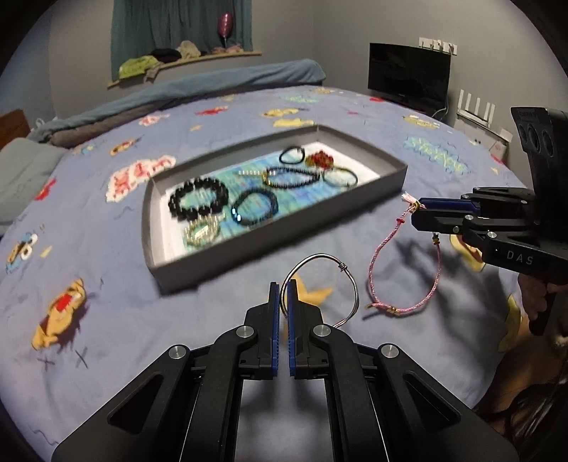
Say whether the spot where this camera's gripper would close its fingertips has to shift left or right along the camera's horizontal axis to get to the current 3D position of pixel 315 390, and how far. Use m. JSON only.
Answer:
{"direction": "right", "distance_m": 0.021}

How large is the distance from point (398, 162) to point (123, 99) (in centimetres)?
125.7

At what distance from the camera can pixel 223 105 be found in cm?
74.6

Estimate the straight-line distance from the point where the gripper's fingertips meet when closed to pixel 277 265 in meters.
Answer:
0.051

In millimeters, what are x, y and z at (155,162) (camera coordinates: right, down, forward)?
(-255, -143, 365)

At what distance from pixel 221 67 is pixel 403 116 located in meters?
2.015

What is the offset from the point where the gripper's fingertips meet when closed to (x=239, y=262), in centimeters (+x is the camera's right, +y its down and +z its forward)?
(-3.7, -1.2, 4.9)

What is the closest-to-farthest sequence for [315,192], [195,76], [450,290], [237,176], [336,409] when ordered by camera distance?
[336,409]
[450,290]
[315,192]
[237,176]
[195,76]

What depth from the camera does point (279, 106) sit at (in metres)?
0.638

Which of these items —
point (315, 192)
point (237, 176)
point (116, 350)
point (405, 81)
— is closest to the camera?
point (116, 350)

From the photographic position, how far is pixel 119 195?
0.284 metres

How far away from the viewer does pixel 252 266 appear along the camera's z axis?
179mm

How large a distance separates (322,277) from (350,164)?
20.0 centimetres

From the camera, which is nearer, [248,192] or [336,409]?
[336,409]

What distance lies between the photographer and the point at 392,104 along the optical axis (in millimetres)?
749

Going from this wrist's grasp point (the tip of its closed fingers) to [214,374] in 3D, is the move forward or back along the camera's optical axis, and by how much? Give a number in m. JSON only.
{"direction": "back", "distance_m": 0.074}

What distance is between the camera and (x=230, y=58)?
1667 millimetres

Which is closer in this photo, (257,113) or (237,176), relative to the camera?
(237,176)

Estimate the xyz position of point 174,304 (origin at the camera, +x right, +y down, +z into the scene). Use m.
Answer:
(-0.087, 0.056, 0.153)

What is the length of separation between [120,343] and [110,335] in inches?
0.56

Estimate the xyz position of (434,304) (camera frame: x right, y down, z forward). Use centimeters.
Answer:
(12.7, 5.8, 14.5)

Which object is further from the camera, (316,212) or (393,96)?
(393,96)

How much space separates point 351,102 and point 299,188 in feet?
2.224

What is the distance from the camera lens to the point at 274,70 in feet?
3.293

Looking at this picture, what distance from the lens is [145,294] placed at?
0.522 feet

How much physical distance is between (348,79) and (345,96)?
50.21 inches

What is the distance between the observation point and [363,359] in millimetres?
70
